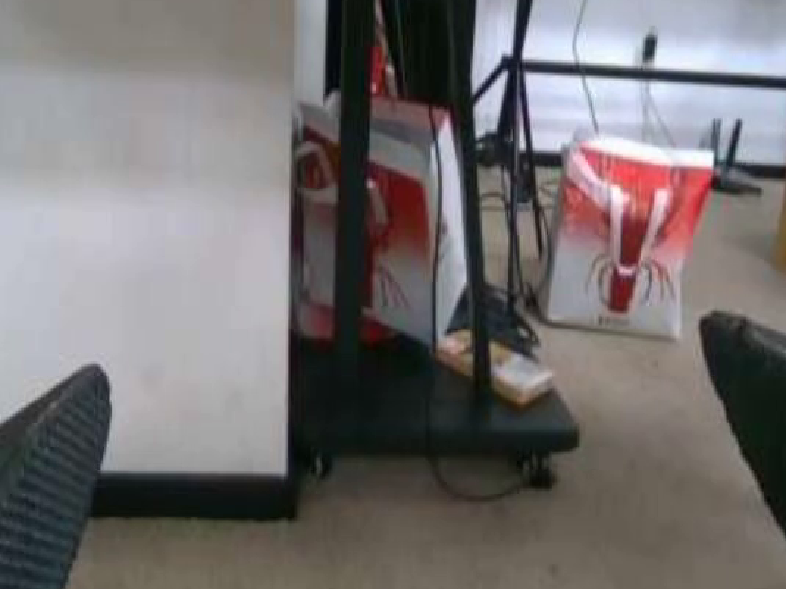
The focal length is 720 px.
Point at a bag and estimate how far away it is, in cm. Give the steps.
Pixel: (632, 200)
Edge pixels: (556, 224), (688, 246)
Size in pixels = √((688 - 556)² + (246 - 224)²) = 134 px
Actual size ≈ 26.4 cm
Distance = focal length × actual size / size in pixels = 720 × 26.4 / 134 = 141.9 cm
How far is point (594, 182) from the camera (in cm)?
146.8
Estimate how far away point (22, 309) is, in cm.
84.6
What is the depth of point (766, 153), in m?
3.057
